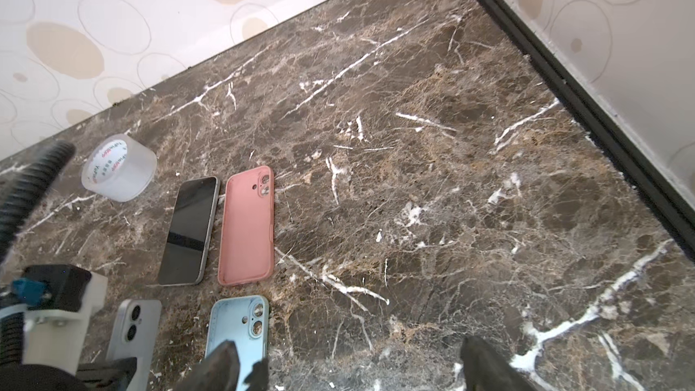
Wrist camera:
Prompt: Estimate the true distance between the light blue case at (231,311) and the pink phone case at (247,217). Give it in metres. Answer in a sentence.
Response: The distance from the light blue case at (231,311) to the pink phone case at (247,217) is 0.112 metres.

